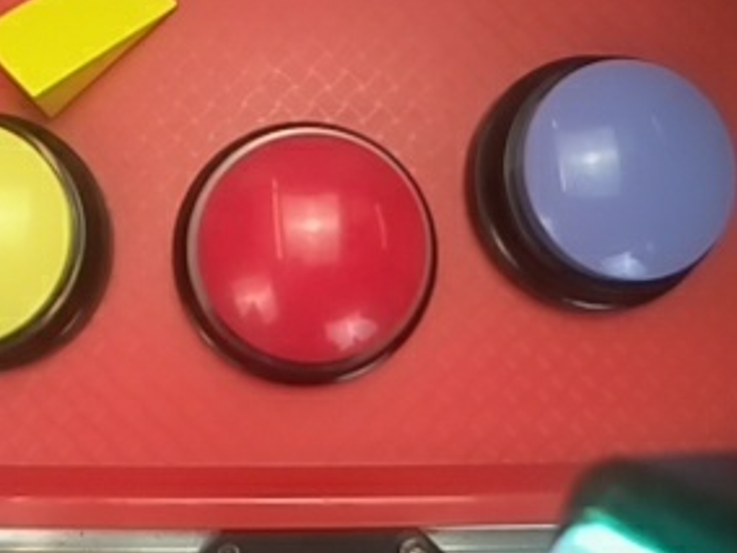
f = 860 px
What's the camera's distance to the cube @ (79, 24)?
around 0.274 metres
What's the distance from my viewpoint to the point at (260, 455)?
around 0.287 metres
How far is the point at (559, 406) from me, looking through this camera?
around 0.307 metres
